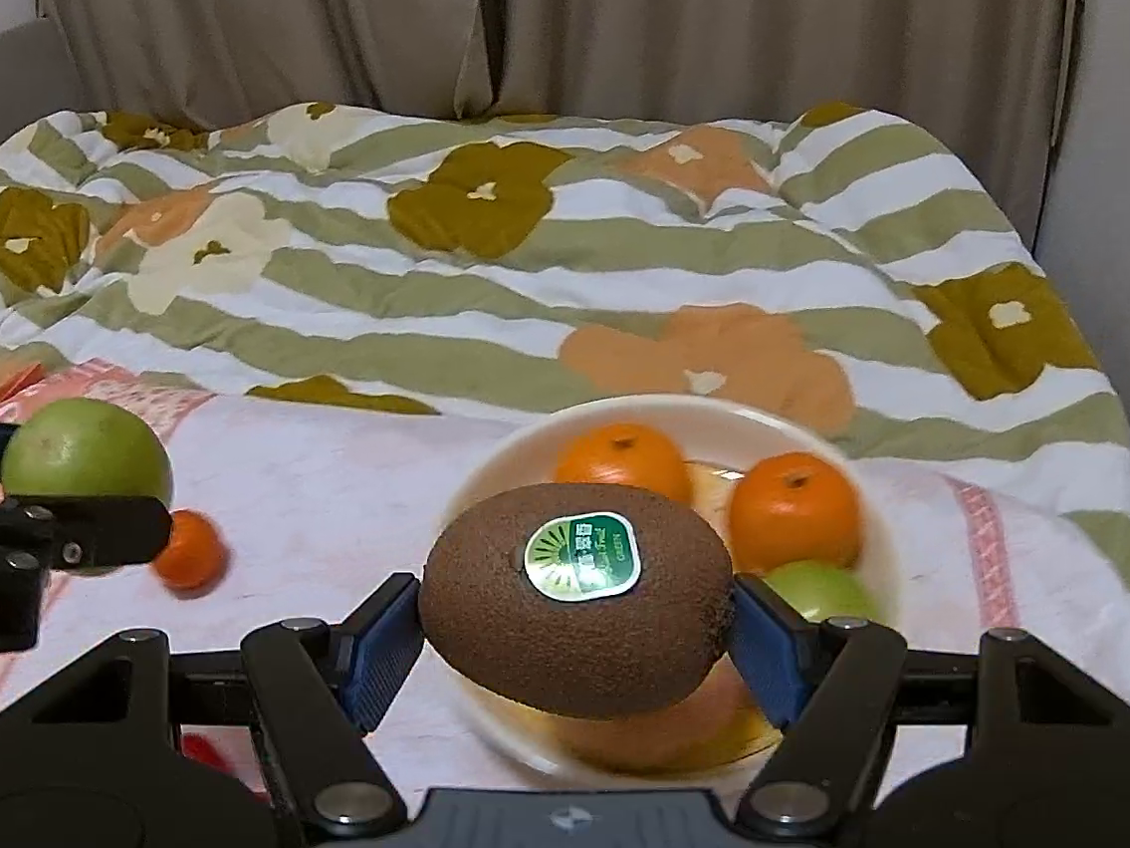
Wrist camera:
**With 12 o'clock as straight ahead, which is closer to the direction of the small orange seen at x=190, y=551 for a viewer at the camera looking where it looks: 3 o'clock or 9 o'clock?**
9 o'clock

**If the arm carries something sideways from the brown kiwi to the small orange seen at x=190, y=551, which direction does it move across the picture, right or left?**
left

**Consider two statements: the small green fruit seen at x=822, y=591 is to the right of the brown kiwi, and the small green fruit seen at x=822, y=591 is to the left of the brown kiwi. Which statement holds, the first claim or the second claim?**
the first claim

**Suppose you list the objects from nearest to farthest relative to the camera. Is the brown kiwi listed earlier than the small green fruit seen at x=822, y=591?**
yes

